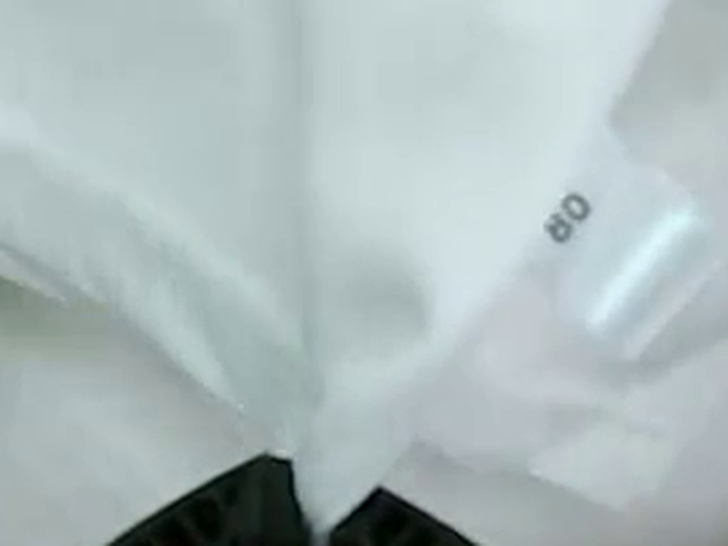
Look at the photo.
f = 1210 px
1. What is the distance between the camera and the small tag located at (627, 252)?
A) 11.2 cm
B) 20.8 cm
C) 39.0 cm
B) 20.8 cm
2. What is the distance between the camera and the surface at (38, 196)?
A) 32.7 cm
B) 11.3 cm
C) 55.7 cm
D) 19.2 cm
D) 19.2 cm
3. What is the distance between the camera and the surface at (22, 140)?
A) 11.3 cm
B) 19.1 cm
B) 19.1 cm
